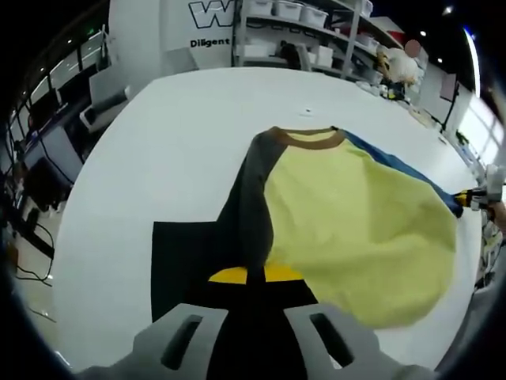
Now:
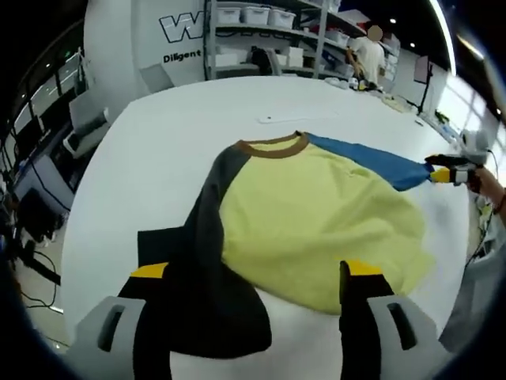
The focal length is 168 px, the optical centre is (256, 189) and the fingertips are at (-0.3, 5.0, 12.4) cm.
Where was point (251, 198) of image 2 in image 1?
[294, 193]
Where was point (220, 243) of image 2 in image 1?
[269, 246]
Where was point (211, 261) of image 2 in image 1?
[256, 267]
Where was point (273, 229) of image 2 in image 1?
[320, 234]
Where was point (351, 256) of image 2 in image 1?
[398, 272]
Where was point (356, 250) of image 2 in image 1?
[402, 266]
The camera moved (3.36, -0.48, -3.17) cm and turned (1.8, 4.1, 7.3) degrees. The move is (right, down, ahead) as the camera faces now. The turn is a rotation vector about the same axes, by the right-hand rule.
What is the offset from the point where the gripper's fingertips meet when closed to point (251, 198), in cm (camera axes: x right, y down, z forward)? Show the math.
In image 1: (294, 193)
Lens distortion: small
Corrected for the turn = (294, 193) rotated by (-1.8, -4.1, -7.3) degrees = (282, 194)
Shift in x = 282 − 251 = 31 px
Pixels from centre = 282 − 256 = 26 px
Depth = (focal length × move right − pixels from centre × move ahead) / shift = (168 × 3.36 − 26 × (-3.17)) / 31 = (564.48 − (-82.42)) / 31 = 646.9 / 31 = 20.9 cm
Right of the camera = (x − centre x) × depth / focal length = (251 − 256) × 20.9 / 168 = -0.6 cm
Down from the camera = (y − centre y) × depth / focal length = (198 − 189) × 20.9 / 168 = 1.1 cm
Offset = (right, down, depth) − fingertips = (-0.6, 1.1, 20.9) − (-0.3, 5.0, 12.4) = (-0.3, -3.9, 8.5) cm
Would the fingertips close on that exact spot? no
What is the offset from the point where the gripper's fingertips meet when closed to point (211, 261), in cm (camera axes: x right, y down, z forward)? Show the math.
In image 1: (256, 267)
Lens distortion: too large to triangulate
Depth by eye ≈ 14.2 cm
Right of the camera ≈ -4.2 cm
Down from the camera ≈ 6.6 cm
Offset = (right, down, depth) − fingertips = (-4.2, 6.6, 14.2) − (-0.3, 5.0, 12.4) = (-3.9, 1.6, 1.8) cm
Would the fingertips close on that exact spot? no
